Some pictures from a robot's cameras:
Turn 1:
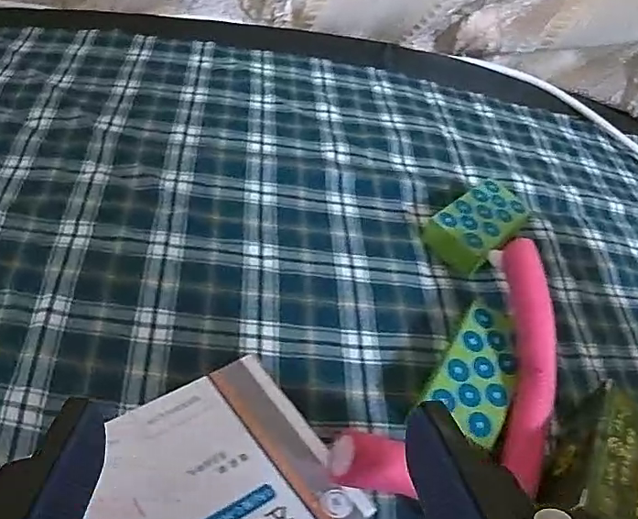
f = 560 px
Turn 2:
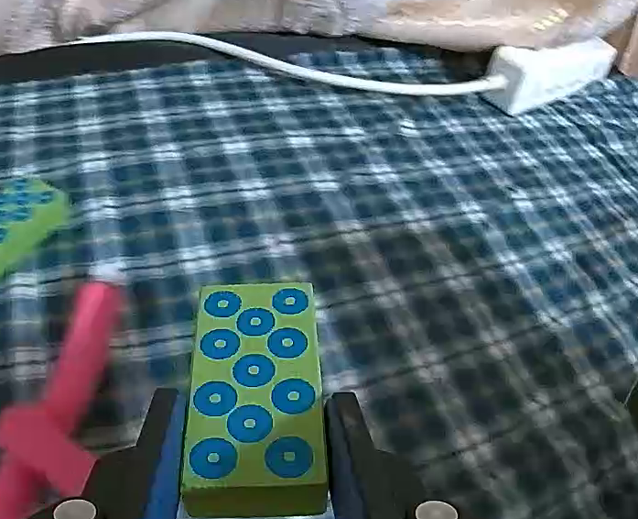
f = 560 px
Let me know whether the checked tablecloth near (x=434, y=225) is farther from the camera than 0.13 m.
Yes
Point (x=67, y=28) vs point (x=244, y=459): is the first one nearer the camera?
No
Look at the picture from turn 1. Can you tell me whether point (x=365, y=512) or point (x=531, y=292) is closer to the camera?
point (x=365, y=512)
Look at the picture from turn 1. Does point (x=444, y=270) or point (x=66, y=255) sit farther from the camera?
point (x=444, y=270)
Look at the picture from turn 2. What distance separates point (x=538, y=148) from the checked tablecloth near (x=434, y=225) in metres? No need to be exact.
0.14
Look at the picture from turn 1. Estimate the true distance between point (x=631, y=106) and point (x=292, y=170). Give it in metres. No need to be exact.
0.32
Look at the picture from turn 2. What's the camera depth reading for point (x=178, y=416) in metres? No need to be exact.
0.11
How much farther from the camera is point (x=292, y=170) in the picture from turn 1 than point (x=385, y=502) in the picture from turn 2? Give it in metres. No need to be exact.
0.19
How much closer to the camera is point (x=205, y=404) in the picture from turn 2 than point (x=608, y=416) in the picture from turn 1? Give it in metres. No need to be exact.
0.05
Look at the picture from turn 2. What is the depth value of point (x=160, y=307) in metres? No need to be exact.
0.22
